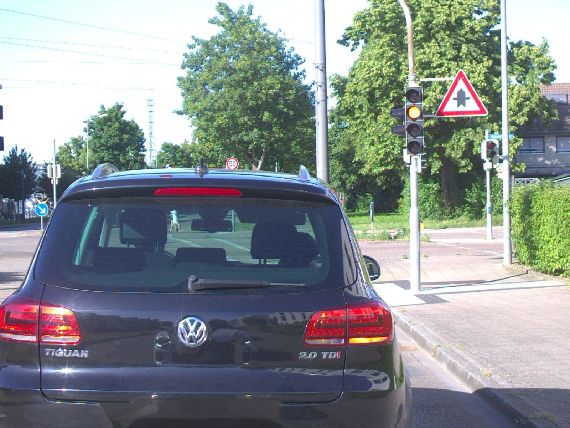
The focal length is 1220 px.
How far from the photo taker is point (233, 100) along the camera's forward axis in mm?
67059

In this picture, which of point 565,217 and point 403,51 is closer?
point 565,217

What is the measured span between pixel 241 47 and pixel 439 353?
57943 millimetres

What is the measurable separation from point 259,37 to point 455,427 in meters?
58.1

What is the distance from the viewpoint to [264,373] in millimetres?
4748

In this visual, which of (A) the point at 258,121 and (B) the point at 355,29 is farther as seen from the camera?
(A) the point at 258,121

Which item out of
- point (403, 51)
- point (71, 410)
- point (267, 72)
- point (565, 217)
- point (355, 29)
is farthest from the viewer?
point (267, 72)

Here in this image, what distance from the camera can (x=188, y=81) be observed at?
70.1m

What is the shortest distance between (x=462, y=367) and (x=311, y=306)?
6382 millimetres

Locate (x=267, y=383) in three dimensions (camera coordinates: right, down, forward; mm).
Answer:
(-66, 643, 4665)

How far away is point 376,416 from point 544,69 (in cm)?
4735

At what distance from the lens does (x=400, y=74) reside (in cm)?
4877

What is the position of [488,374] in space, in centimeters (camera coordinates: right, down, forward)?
(168, 131, 1007)

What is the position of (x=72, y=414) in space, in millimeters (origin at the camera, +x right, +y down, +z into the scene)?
(-817, 764, 4678)

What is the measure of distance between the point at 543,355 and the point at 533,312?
4049 mm

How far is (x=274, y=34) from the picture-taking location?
6606 cm

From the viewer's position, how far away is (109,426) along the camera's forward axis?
15.2 feet

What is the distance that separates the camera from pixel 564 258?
2034 centimetres

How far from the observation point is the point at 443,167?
163ft

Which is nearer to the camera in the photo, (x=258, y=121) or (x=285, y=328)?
(x=285, y=328)

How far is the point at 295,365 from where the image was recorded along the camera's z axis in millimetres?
4655

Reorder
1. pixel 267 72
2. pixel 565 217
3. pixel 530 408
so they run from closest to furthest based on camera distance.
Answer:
pixel 530 408, pixel 565 217, pixel 267 72

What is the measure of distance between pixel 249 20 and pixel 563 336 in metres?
56.0
